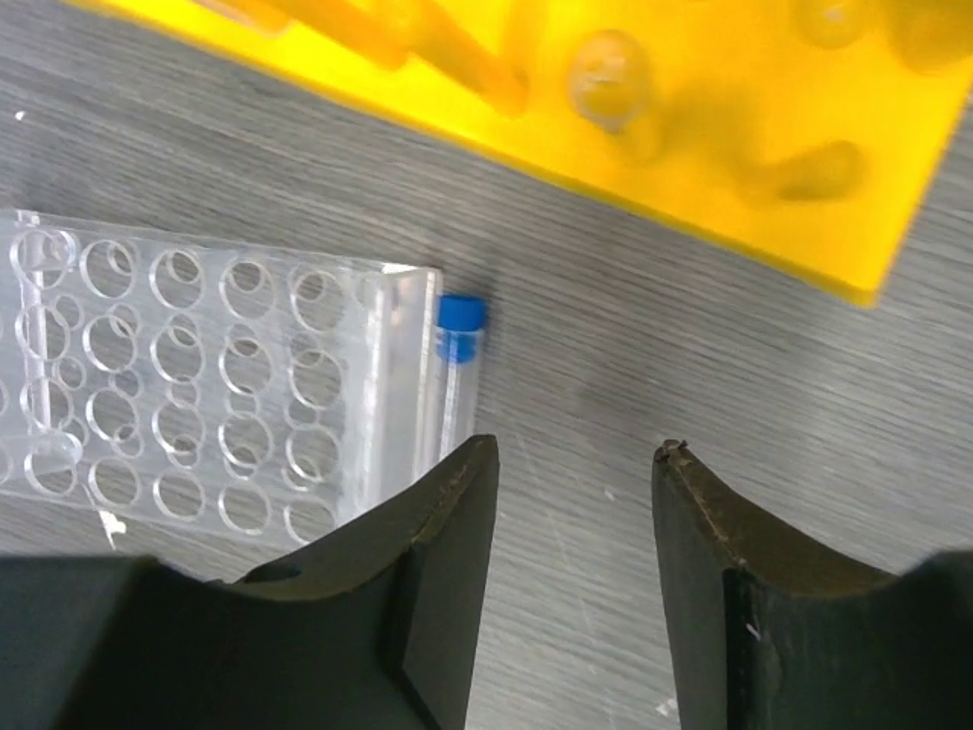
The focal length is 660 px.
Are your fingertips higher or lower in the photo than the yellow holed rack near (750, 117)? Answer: lower
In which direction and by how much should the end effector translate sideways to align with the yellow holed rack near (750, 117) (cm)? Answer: right by 4.2 centimetres
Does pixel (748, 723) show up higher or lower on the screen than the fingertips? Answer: lower
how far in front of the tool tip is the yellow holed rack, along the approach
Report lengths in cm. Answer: 6.0 centimetres
